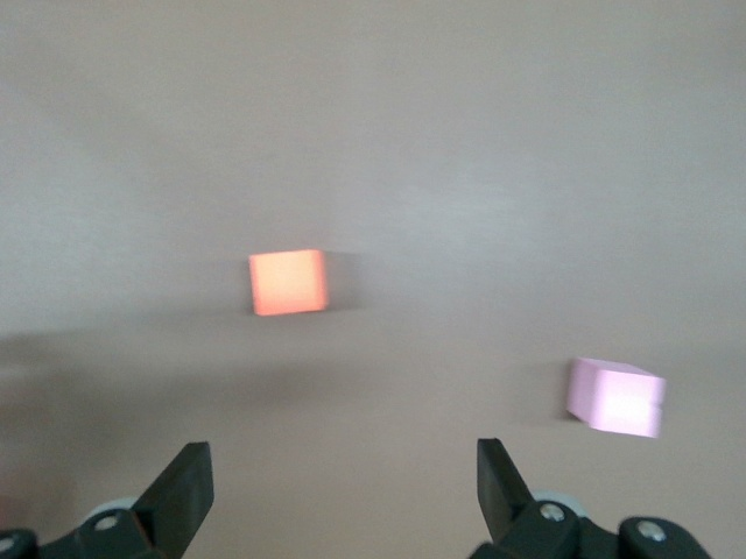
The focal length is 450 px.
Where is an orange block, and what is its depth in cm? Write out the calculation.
Position in the image: (288, 280)
Endpoints: (252, 285), (324, 278)
Size in pixels = √((324 - 252)² + (285 - 278)²) = 72 px
Physical size ≈ 7.0 cm
Depth = focal length × physical size / size in pixels = 450 × 7.0 / 72 = 43.8 cm
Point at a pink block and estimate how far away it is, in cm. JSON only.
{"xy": [614, 396], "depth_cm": 44.6}
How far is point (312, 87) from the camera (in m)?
0.487
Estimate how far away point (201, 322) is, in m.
0.501
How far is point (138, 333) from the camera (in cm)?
50.1
